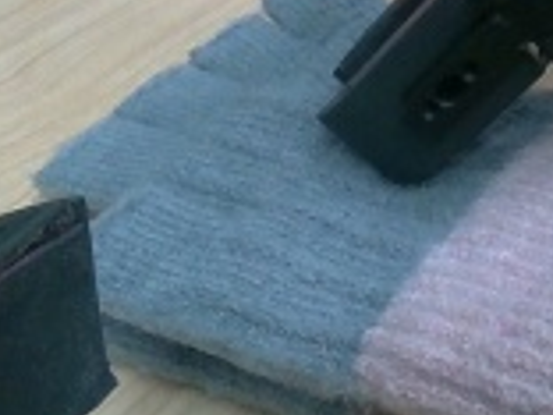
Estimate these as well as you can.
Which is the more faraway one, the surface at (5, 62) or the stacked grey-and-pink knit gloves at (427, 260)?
The surface at (5, 62) lies farther out.

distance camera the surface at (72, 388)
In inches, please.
Somewhere near 3.2 inches.

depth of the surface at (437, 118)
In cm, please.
Its depth is about 14.0 centimeters.

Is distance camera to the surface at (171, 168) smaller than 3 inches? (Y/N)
N

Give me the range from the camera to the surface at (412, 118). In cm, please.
About 14.2 centimeters from the camera.

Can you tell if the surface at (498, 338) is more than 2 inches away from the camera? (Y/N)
Y

